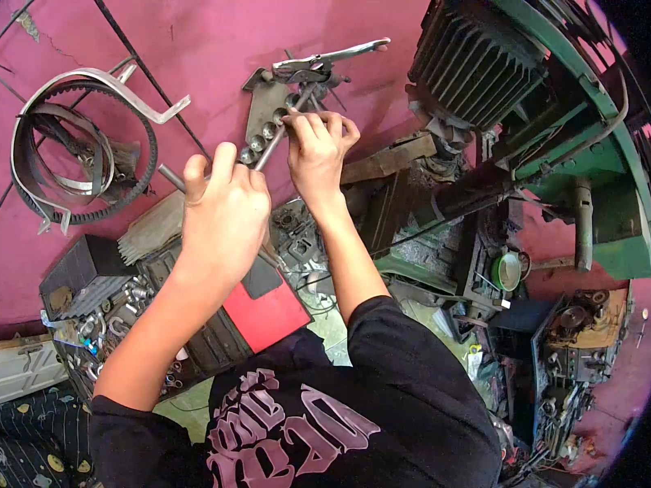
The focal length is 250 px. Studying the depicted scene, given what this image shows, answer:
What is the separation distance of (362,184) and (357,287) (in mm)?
1108

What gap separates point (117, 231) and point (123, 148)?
13.83 inches

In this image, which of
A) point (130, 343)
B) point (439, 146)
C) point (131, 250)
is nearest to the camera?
point (130, 343)

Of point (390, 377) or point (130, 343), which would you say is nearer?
point (130, 343)

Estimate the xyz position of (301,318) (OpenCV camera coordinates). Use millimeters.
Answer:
(-59, 193, 630)

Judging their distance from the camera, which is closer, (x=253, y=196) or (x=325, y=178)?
(x=253, y=196)

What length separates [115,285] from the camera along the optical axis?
527 millimetres

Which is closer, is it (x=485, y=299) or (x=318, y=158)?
(x=318, y=158)

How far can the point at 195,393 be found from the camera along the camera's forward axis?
1.255 metres

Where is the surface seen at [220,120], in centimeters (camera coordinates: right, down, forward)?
(-23.4, -28.7, 49.2)

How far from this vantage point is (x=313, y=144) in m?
0.302

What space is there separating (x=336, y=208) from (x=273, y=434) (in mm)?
346

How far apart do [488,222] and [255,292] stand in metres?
0.828

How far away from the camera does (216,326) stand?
60.9 centimetres

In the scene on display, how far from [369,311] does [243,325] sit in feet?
1.272

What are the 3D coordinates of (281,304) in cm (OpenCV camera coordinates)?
(-11.0, 15.4, 62.4)

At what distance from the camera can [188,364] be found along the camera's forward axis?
1.878ft

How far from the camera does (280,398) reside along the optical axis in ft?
1.055

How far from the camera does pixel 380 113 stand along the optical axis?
958 millimetres

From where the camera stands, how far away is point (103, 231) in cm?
47.1

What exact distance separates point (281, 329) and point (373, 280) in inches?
13.60

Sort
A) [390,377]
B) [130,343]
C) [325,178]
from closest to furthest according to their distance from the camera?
[130,343], [390,377], [325,178]

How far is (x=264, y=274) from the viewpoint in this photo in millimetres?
592
